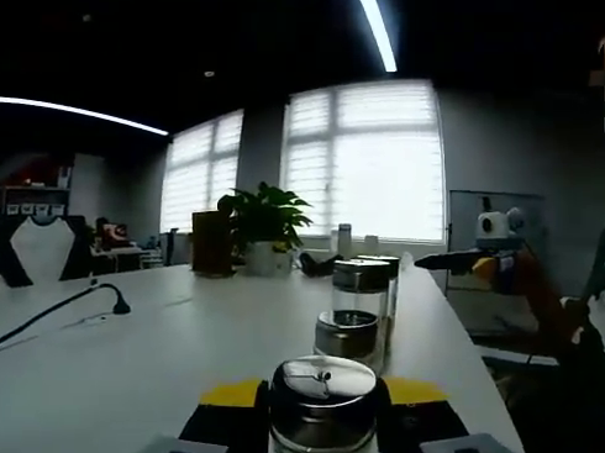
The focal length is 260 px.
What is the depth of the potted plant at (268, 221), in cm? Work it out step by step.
True size ≈ 33.6 cm
Edges: (257, 193), (288, 270)
Size in pixels = √((288 − 257)² + (270 − 193)²) = 83 px
Depth = focal length × true size / size in pixels = 260 × 33.6 / 83 = 105.3 cm
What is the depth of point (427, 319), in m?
0.462
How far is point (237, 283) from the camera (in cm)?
79.8
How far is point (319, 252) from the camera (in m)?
1.189
